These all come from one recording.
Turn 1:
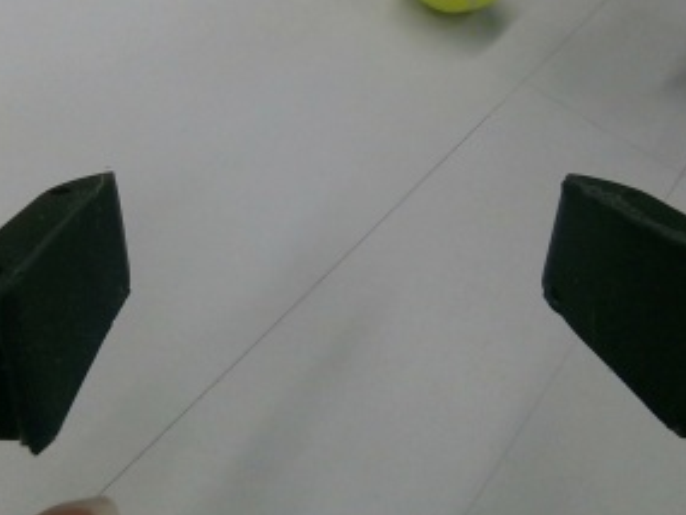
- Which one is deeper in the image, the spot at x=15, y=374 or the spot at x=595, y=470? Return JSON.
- {"estimate": "spot at x=595, y=470"}
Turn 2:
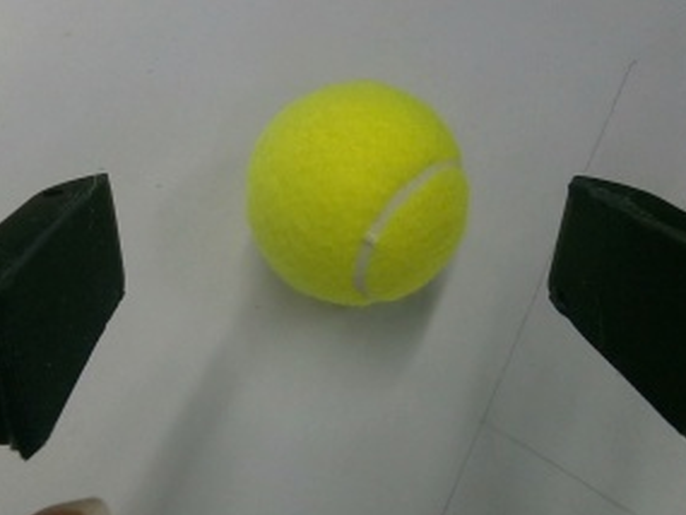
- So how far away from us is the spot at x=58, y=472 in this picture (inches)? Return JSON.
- {"estimate_in": 5.7}
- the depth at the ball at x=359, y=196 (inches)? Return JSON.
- {"estimate_in": 5.1}
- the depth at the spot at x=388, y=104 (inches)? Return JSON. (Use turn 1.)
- {"estimate_in": 10.8}
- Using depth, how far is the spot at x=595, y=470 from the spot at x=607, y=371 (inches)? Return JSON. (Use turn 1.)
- {"estimate_in": 1.6}
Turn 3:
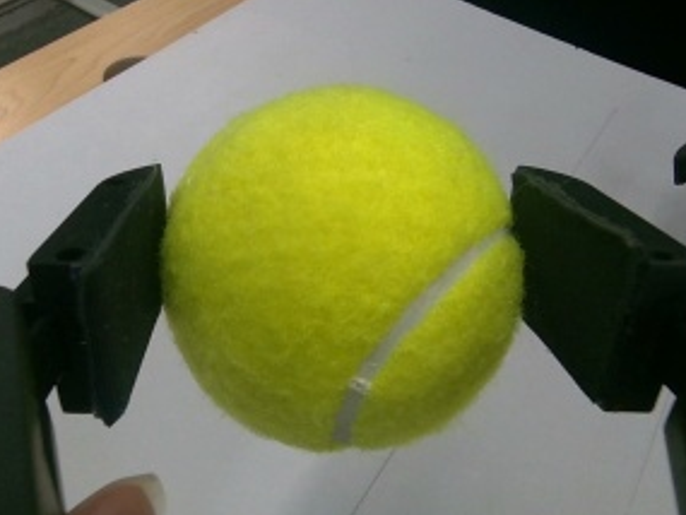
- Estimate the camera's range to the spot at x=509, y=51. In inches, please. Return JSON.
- {"estimate_in": 17.3}
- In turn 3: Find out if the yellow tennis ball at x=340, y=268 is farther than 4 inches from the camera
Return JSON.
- {"estimate": false}
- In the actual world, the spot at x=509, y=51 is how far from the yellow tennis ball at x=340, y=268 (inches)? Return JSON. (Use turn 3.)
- {"estimate_in": 17.1}
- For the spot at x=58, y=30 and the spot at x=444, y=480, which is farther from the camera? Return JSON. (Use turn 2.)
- {"estimate": "spot at x=58, y=30"}
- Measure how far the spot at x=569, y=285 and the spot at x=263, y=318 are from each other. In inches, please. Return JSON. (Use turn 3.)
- {"estimate_in": 2.1}
